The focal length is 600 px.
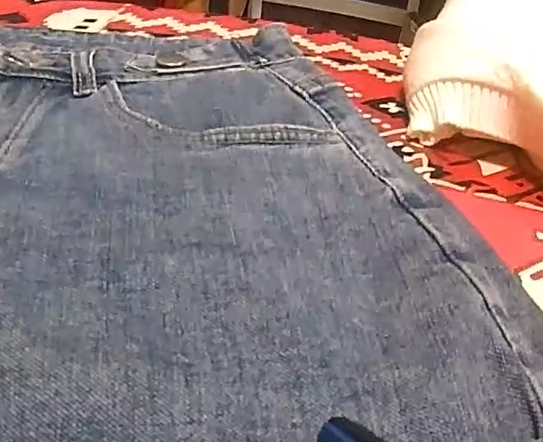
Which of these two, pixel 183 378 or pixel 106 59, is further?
pixel 106 59

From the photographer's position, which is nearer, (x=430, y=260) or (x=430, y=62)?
(x=430, y=260)

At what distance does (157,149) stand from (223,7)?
111.0 centimetres

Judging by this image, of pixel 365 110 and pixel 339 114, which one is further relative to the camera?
pixel 365 110

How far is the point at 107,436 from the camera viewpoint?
0.471 feet

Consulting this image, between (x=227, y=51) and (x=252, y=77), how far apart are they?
3.6 cm

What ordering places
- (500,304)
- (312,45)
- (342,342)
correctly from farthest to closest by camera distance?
(312,45), (500,304), (342,342)

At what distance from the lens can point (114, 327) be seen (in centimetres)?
17.4

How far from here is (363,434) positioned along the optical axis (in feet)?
0.404

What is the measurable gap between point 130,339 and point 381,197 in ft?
0.422

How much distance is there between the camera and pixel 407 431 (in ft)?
0.535

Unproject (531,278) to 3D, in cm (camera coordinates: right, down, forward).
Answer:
(11.2, 2.1, 24.0)

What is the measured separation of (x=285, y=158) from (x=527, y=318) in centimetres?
12.4

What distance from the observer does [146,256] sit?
20.1cm

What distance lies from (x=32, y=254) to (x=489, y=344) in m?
0.158

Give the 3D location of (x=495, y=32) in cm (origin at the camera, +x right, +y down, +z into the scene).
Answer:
(13.1, -10.6, 31.5)

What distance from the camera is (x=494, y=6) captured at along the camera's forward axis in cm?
33.4

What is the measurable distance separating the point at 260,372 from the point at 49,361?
61 mm

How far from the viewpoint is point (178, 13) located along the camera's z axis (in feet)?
1.526

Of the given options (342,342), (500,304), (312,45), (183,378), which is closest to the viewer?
(183,378)

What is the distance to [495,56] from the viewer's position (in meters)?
0.301

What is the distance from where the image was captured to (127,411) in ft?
0.496

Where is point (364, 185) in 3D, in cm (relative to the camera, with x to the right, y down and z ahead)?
(4.1, -1.5, 26.0)
